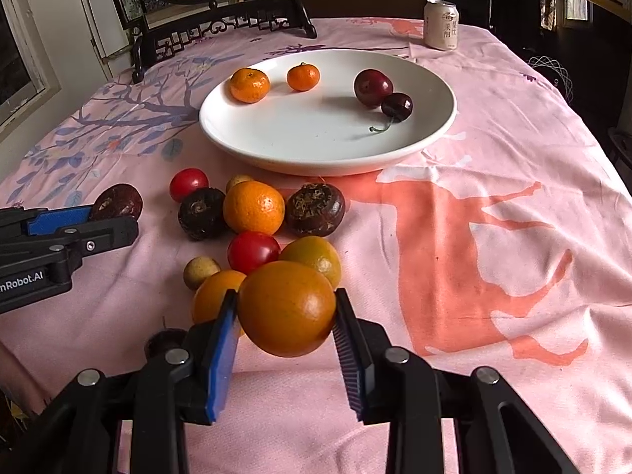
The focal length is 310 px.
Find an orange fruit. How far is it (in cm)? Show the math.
Pixel: (285, 303)
Edge pixels: (238, 304), (334, 313)
Apparent size = √((334 − 238)² + (313 − 304)²) = 96 px
True size ≈ 3.4 cm
Depth = focal length × true size ÷ apparent size = 310 × 3.4 ÷ 96 = 11.0 cm
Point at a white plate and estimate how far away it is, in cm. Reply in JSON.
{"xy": [316, 131], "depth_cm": 28.1}
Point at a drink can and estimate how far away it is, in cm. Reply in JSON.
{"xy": [441, 16], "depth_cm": 39.3}
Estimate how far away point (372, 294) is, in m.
0.171
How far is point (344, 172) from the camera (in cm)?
21.2
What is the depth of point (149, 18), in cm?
123.3
